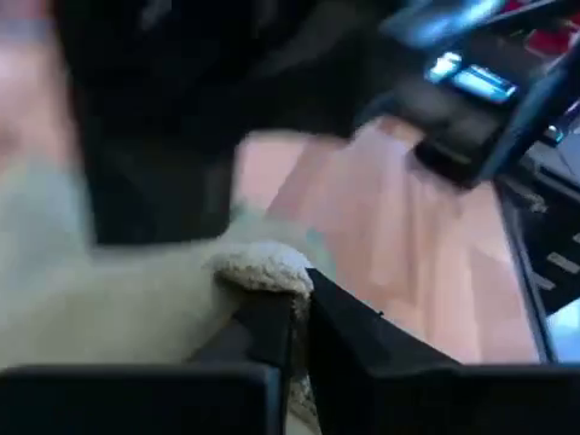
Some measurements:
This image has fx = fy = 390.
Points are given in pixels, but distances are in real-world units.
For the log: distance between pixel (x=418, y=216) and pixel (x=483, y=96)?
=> 25.1 cm
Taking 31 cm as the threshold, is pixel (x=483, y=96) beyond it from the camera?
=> no
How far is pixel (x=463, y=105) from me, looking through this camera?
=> 16.0 cm
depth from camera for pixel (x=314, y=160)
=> 39.4 cm
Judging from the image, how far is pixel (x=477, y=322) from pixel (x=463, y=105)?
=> 21.2 cm
